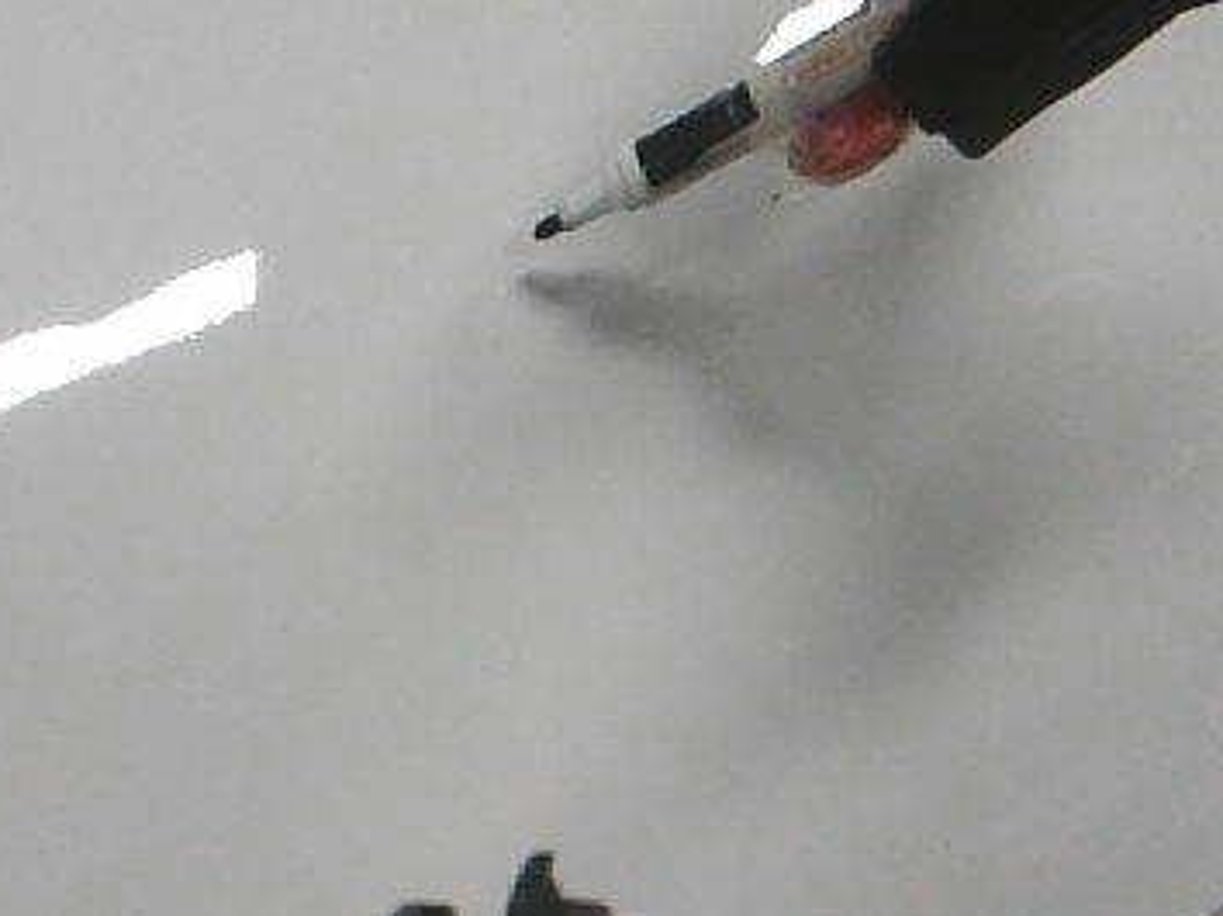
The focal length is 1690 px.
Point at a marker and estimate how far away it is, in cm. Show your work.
Position in the image: (827, 67)
Edges: (539, 241), (889, 30)
Size in the image = sqrt((889 - 539)**2 + (241 - 30)**2) = 409 px
Real size ~ 9.2 cm
Distance from the camera = focal length * real size / size in the image = 1690 * 9.2 / 409 = 38.0 cm
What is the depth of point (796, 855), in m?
0.44
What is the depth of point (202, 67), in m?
0.37
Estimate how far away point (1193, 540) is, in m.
0.50
